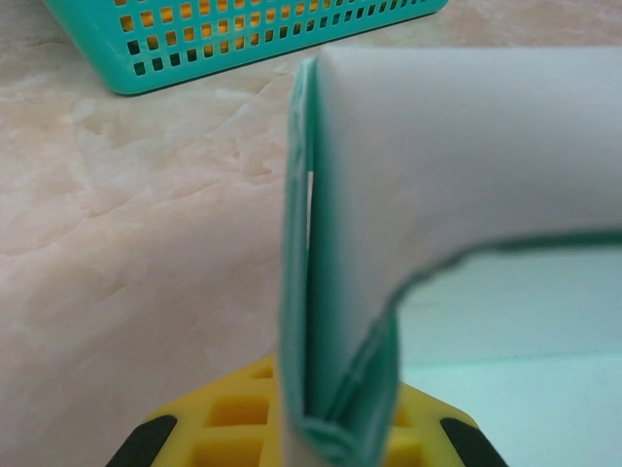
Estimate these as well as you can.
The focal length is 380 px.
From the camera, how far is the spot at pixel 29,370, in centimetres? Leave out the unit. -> 12.9
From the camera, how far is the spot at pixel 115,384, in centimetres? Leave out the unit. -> 12.6
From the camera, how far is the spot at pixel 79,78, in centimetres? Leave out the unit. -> 25.0
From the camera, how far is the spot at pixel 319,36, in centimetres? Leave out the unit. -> 27.1
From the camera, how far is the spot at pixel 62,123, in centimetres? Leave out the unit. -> 21.8
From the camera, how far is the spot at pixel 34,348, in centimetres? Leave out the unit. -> 13.4
